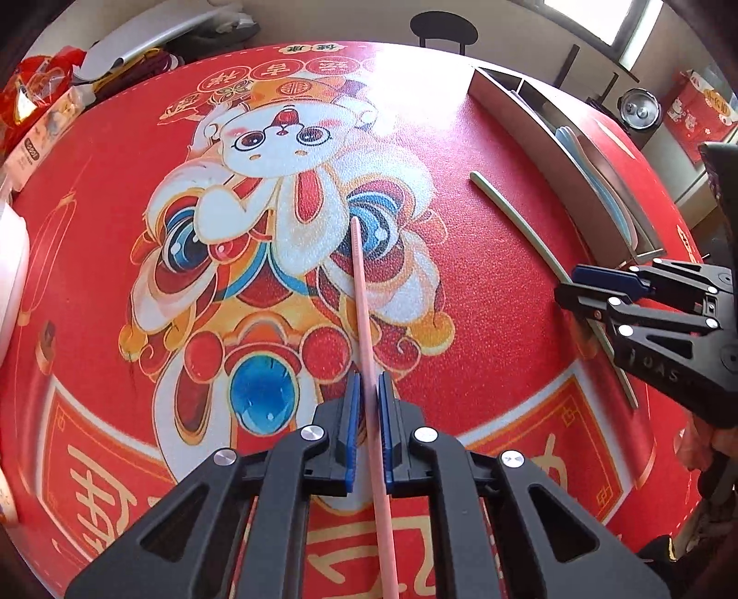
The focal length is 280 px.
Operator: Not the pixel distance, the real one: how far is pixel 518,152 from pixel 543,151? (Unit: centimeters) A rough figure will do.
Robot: 3 cm
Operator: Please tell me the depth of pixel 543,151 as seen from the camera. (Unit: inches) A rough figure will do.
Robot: 8 in
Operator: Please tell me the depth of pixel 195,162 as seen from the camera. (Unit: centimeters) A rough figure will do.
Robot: 18 cm
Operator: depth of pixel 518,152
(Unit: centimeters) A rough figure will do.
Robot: 22 cm
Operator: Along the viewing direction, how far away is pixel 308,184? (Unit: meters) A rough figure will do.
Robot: 0.17 m
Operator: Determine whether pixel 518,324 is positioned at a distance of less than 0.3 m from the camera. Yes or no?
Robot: Yes
